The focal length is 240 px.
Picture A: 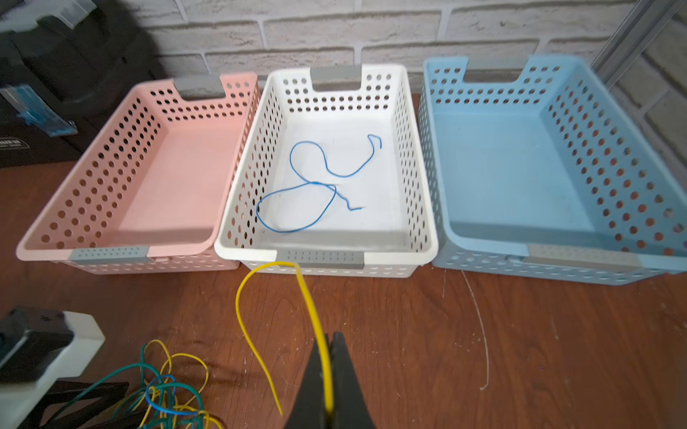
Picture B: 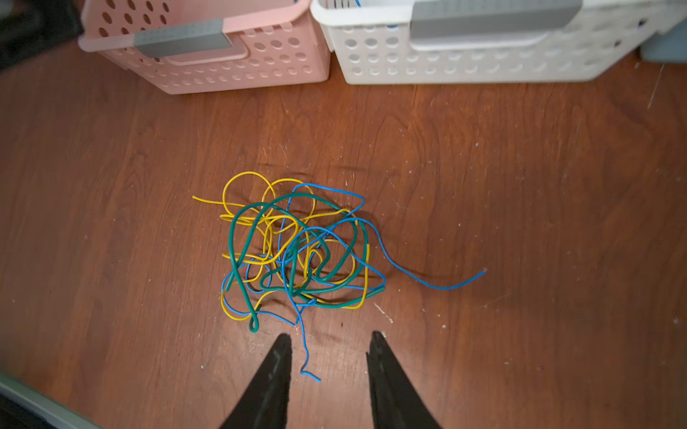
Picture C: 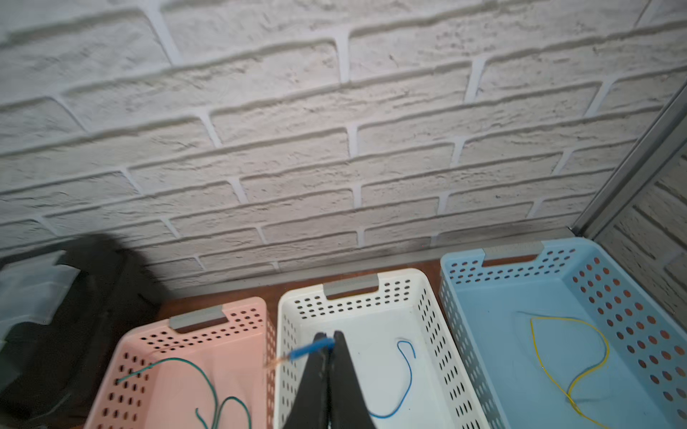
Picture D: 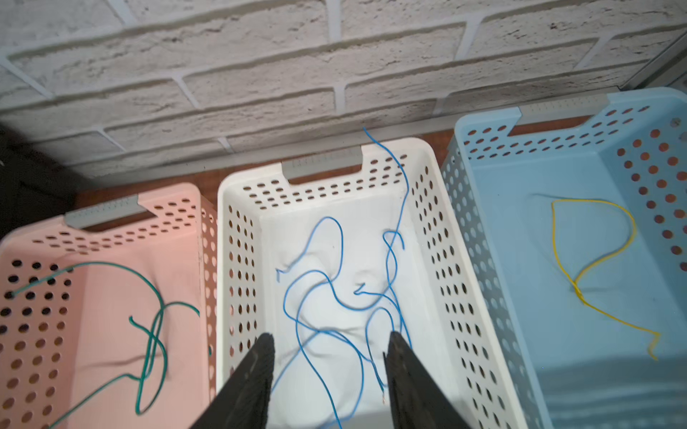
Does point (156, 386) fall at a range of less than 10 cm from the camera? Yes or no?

No

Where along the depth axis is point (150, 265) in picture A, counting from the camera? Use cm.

28.0

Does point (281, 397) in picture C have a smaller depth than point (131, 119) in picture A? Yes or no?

Yes

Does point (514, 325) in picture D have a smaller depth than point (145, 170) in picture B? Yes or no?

Yes

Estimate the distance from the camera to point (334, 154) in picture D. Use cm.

23.5

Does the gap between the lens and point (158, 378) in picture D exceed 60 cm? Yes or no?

No

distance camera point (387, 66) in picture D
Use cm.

26.7

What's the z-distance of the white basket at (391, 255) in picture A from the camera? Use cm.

21.3

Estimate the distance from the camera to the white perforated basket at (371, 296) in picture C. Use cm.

36.4

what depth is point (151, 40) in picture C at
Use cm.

22.7

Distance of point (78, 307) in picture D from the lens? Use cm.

28.0

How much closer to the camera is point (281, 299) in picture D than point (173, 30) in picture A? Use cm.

17.5

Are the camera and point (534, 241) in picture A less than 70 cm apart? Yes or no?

Yes

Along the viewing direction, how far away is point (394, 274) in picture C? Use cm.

34.4

